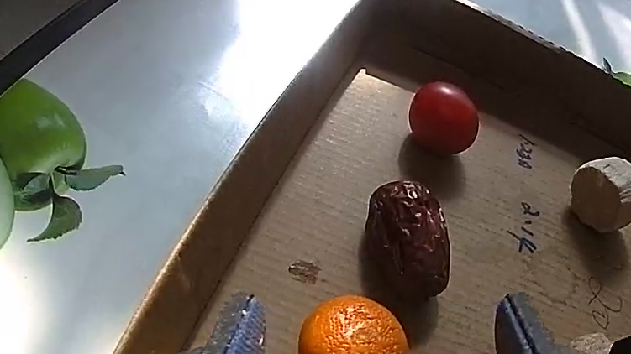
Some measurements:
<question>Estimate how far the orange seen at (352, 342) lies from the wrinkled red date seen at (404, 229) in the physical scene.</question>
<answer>Roughly 5 centimeters.</answer>
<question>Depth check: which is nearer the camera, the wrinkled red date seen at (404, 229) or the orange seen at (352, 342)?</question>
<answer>The orange.</answer>
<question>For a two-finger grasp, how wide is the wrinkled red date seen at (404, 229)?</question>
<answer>Roughly 3 centimeters.</answer>
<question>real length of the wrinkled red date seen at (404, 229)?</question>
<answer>Roughly 4 centimeters.</answer>
